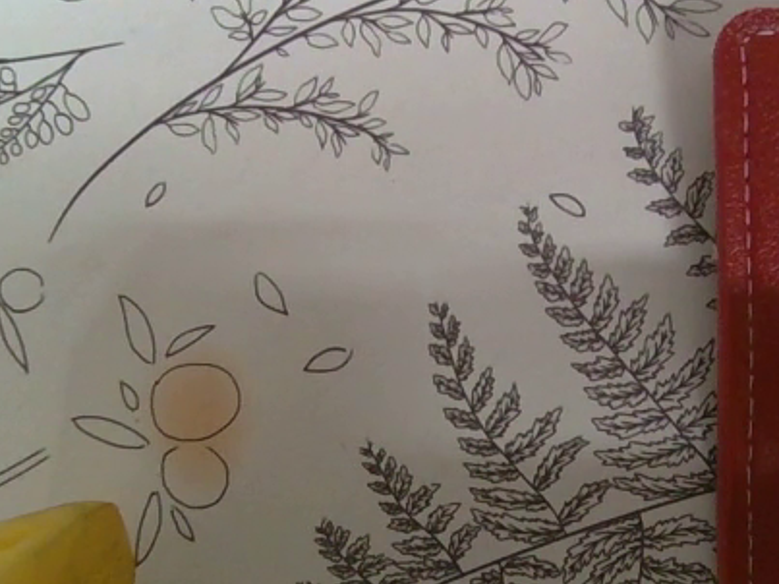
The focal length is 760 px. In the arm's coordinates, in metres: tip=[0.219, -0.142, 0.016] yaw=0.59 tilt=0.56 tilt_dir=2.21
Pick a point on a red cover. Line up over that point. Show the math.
Red cover: pixel (774, 53)
Going straight down, the gripper lands at: (501, 520)
Offset right in the image: about 0.035 m
Offset up in the image: about 0.058 m
Image right, in the arm's axes = (cos(yaw), sin(yaw)) = (cos(0.59), sin(0.59)) = (0.831, 0.556)
Image up, in the arm's axes = (-sin(yaw), cos(yaw)) = (-0.556, 0.831)
Move = offset right * image right + offset up * image up = 0.035 * (0.831, 0.556) + 0.058 * (-0.556, 0.831) = (-0.003, 0.068) m
Goal = tip + move = (0.219, -0.142) + (-0.003, 0.068) = (0.216, -0.074) m
Length of the move = sqrt((-0.003)^2 + 0.068^2) = 0.068 m
Lined up before moving (within 0.02 m)? 0.068 >= 0.02, so no
